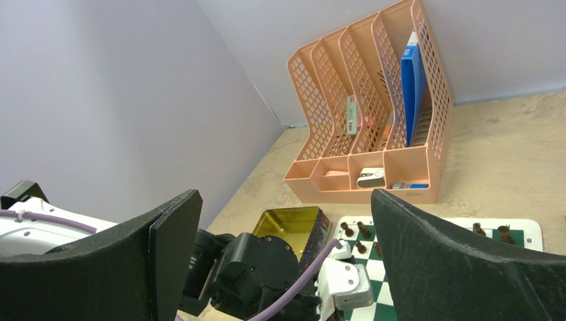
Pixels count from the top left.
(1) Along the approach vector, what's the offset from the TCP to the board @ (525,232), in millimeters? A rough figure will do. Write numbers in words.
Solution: ninety-nine millimetres
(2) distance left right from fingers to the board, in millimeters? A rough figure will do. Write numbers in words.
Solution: right by three hundred forty millimetres
